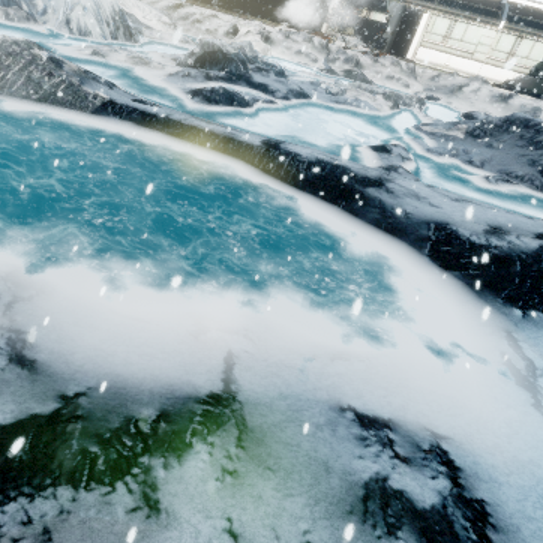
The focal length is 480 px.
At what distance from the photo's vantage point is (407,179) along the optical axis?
1098 centimetres

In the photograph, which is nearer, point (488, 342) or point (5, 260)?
point (5, 260)

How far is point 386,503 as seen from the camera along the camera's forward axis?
3.83 m

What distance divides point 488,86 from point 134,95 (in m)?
21.9

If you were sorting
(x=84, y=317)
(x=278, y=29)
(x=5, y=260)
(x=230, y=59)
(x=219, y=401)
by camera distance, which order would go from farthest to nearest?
(x=278, y=29) > (x=230, y=59) > (x=5, y=260) > (x=84, y=317) > (x=219, y=401)

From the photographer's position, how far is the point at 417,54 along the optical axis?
94.2ft

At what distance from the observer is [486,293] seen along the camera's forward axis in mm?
7601

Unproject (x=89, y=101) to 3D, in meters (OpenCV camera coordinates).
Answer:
(-3.98, -3.72, 9.72)

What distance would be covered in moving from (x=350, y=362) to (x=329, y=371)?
378mm

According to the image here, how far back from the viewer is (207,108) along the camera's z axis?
1247cm

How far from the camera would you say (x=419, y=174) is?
1302 centimetres

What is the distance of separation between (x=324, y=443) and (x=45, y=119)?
824cm

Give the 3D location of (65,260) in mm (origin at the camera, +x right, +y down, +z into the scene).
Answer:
(-2540, -144, 5604)

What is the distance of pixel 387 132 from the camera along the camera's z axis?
16.2 m

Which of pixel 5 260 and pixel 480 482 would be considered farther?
pixel 5 260

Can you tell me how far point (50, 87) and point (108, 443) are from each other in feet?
28.9

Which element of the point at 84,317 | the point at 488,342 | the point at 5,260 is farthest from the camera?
the point at 488,342

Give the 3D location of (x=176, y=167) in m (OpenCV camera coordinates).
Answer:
(-1.87, -2.04, 8.99)

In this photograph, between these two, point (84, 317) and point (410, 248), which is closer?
point (84, 317)

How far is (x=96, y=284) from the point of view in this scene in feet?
17.6

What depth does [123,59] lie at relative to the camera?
565 inches

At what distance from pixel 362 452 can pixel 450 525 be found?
0.75 metres

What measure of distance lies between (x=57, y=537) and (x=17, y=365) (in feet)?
5.34
